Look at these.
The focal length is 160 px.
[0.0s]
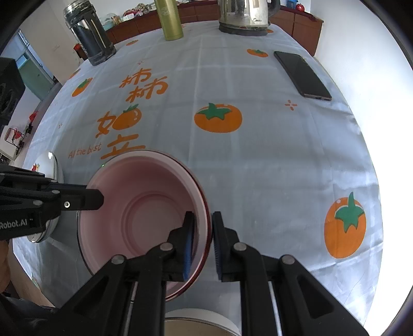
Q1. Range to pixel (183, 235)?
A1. 8.8 cm.

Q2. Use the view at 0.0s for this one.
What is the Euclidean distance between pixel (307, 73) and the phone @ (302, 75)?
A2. 2.4 cm.

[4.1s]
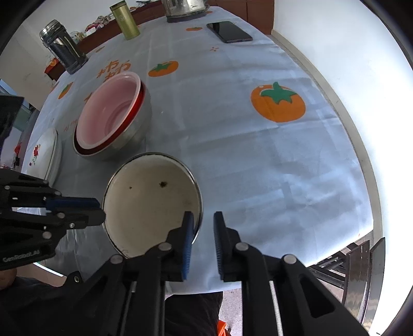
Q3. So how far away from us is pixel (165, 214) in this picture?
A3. 15.9 cm.

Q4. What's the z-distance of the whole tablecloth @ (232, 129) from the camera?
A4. 19.2 cm.

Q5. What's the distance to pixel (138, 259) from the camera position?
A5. 7.3 cm.

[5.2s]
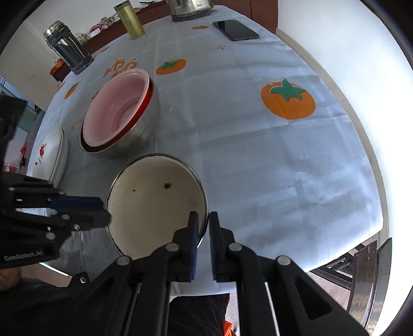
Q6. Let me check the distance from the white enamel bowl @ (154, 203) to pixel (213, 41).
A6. 36.1 cm.

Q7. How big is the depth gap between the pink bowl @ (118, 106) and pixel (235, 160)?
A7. 3.2 cm.

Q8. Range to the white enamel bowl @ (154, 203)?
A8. 16.4 cm.

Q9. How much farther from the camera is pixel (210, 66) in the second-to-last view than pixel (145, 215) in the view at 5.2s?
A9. 7.6 cm.

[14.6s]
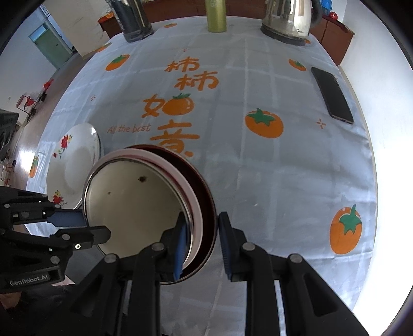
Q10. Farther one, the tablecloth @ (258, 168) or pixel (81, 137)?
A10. Pixel (81, 137).

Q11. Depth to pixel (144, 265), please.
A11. 6.3 cm.

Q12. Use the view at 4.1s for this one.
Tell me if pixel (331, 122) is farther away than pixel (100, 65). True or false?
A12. False.

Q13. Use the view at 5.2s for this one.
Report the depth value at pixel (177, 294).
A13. 14.4 cm.

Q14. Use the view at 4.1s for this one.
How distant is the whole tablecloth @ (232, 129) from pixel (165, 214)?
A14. 12.9 cm.

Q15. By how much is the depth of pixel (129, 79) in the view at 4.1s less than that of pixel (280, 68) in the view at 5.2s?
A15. 3.4 cm.

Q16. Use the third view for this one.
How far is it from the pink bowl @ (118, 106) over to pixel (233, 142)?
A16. 18.3 cm.

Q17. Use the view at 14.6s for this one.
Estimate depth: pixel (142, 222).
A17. 14.4 cm.

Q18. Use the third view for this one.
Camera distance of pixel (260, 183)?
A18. 16.1 cm.

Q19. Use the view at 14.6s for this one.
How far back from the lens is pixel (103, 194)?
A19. 13.1 cm.

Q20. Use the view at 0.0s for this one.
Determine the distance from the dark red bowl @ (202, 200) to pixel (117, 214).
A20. 9.9 cm.

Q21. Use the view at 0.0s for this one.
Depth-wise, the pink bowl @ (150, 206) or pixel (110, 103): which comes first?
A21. The pink bowl @ (150, 206).

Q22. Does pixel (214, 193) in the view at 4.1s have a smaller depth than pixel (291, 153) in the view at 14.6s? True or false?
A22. True.

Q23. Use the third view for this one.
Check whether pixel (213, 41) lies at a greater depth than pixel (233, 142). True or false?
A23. True.

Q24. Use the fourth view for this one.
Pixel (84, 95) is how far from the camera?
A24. 32.8 cm.

